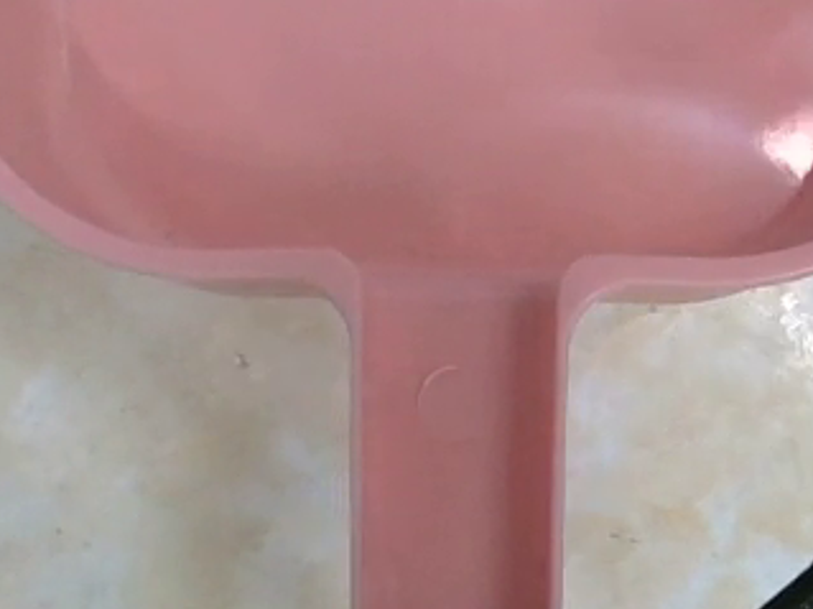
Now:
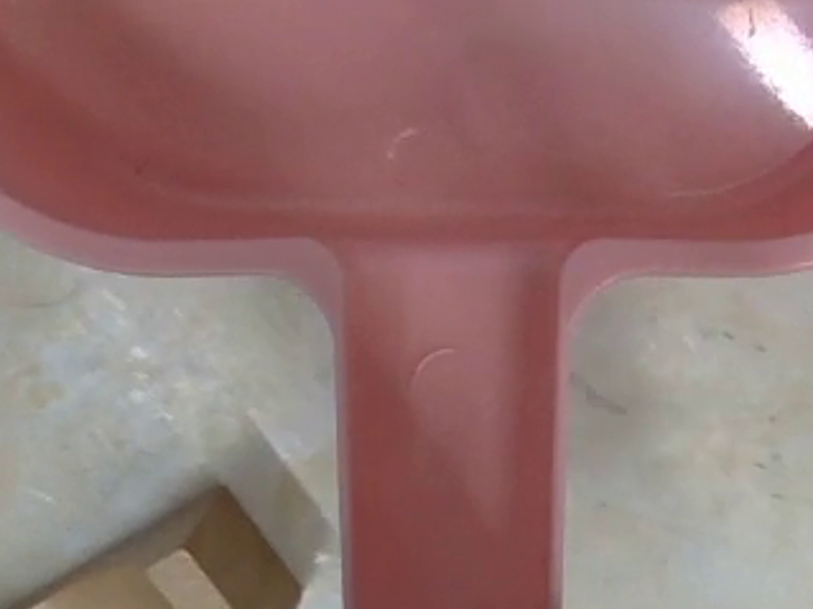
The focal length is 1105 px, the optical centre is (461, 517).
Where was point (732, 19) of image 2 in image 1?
out of view
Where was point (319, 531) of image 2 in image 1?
out of view
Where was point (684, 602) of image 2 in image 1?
[133, 332]
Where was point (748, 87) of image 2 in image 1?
out of view
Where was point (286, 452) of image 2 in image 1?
out of view
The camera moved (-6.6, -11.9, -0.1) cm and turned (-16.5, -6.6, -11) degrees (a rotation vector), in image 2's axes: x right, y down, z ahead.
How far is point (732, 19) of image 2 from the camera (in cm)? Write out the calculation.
Match in image 1: out of view, so can't triangulate
Depth ~ 14.1 cm
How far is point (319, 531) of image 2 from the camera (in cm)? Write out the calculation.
Match in image 1: out of view, so can't triangulate
Depth ~ 19.5 cm
